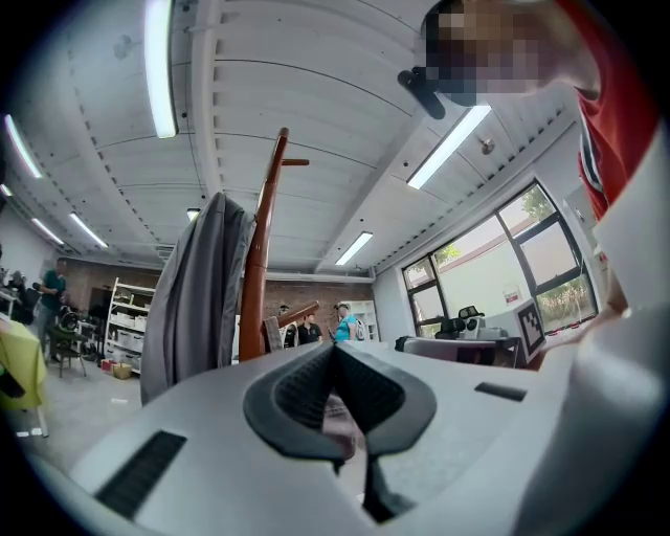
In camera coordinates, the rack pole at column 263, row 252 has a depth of 0.24 metres.
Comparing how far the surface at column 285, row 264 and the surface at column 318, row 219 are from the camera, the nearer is the surface at column 318, row 219.
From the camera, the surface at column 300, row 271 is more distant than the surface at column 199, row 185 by 2.55 metres.
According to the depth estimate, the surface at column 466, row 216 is 2.27 metres from the camera.
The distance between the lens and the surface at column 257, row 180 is 1.70 metres.
